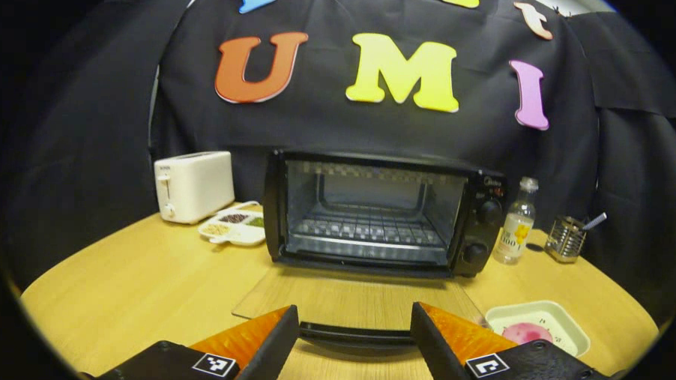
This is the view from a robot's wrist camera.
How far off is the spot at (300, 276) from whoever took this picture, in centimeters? 32.9 centimeters
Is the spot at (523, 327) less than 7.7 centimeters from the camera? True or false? false
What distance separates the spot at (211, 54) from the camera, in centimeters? 61.4 centimeters
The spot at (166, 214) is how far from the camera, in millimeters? 436 millimeters
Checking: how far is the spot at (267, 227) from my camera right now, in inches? 12.9 inches
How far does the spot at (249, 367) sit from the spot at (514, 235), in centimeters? 45.4 centimeters
